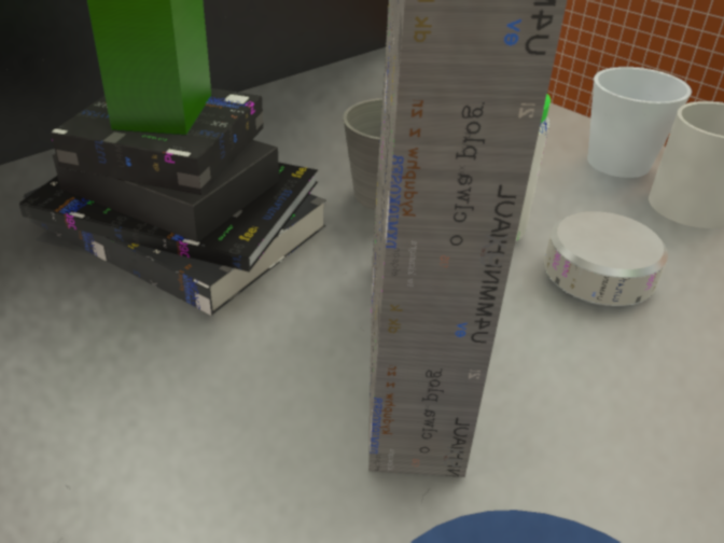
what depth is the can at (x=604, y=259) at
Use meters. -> about 0.525 m
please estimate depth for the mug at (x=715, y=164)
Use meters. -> about 0.594 m
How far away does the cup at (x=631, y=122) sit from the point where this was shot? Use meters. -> about 0.654 m
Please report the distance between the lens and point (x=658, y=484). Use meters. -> about 0.411 m
